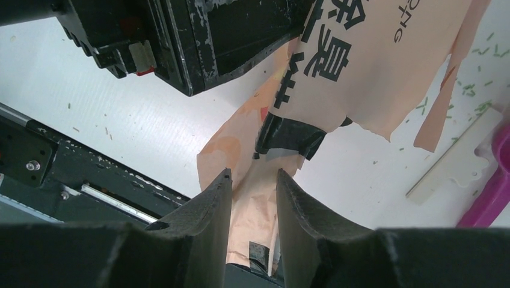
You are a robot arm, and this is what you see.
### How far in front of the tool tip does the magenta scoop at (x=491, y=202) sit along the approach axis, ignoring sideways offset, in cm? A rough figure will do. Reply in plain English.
Counting only the direction the gripper points, the magenta scoop at (x=491, y=202) is ahead of the jaw tips by 7 cm.

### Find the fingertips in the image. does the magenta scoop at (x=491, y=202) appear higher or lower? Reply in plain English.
The magenta scoop at (x=491, y=202) is lower in the image.

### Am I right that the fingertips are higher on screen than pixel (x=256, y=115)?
No.

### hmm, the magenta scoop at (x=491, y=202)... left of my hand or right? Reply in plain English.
In this image, the magenta scoop at (x=491, y=202) sits on the gripper's right.

